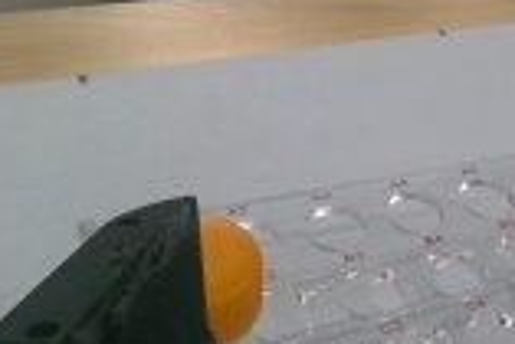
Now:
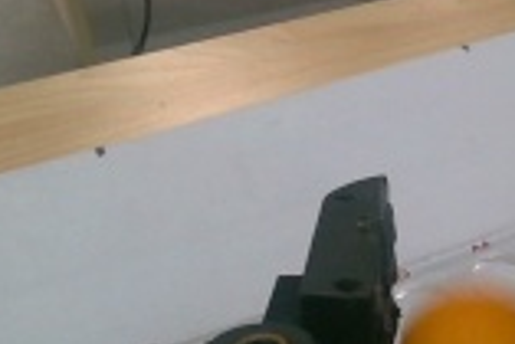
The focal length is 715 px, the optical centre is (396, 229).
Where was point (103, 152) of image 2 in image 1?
[85, 81]
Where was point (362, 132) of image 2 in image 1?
[330, 95]
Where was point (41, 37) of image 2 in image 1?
out of view
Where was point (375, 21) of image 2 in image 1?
[365, 0]
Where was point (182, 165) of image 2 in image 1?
[157, 101]
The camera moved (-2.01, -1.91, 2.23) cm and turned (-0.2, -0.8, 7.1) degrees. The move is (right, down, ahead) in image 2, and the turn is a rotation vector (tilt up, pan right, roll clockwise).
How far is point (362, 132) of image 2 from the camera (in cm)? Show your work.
Match in image 1: (330, 95)
Lens distortion: small
With the camera's turn undone = (330, 95) rotated by (0.2, 0.8, -7.1) degrees = (324, 101)
Shift in x = 324 - 362 = -38 px
Pixels from centre = 324 - 396 = -72 px
Depth = (focal length * move right - pixels from centre * move ahead) / shift = (715 * (-2.01) - (-72) * 2.23) / (-38) = (-1437.15 - (-160.56)) / (-38) = -1276.59 / (-38) = 33.6 cm
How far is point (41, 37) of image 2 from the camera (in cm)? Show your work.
Match in image 1: out of view, so can't triangulate
Estimated depth ~ 172.6 cm
